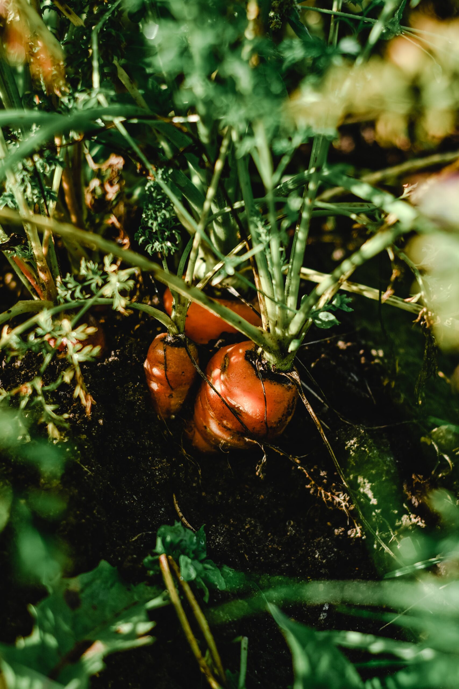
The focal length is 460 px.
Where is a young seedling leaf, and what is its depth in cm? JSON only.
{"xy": [188, 556], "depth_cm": 21.4}
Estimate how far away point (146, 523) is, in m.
0.237
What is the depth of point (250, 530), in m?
0.257
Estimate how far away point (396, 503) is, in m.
0.279
